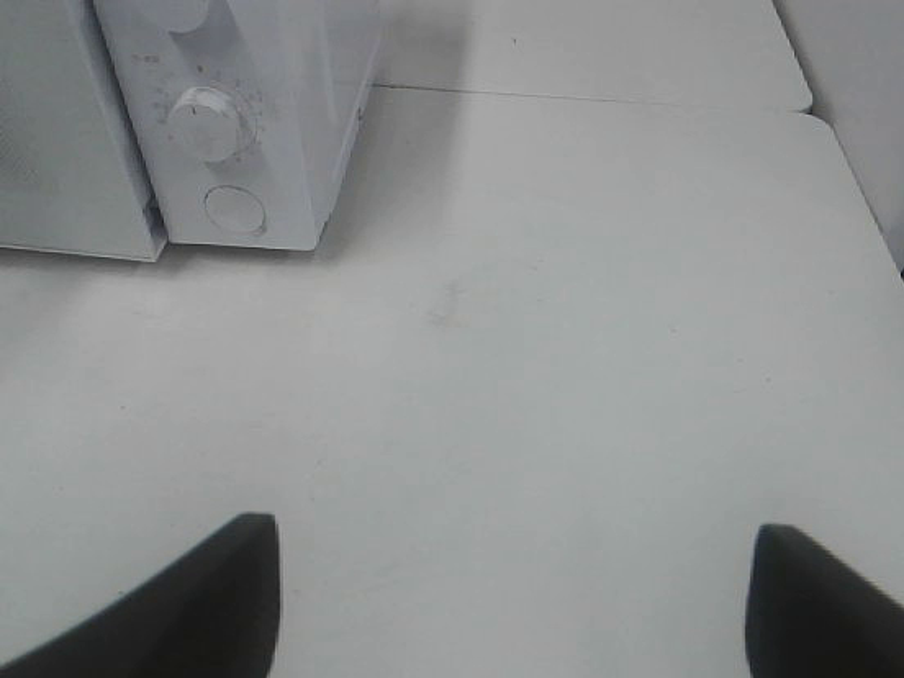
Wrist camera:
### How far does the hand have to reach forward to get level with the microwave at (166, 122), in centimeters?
Around 38 cm to go.

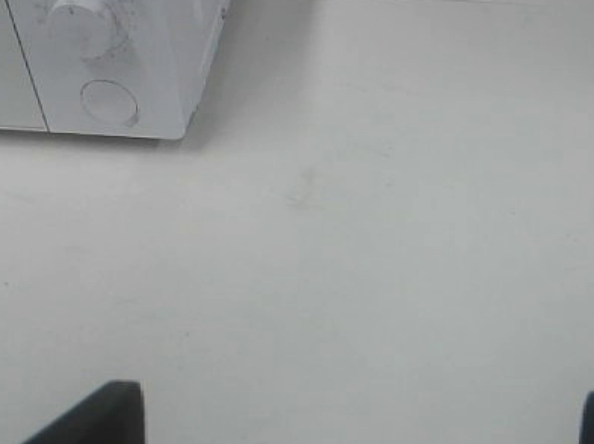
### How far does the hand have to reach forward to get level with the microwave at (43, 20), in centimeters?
Around 38 cm to go.

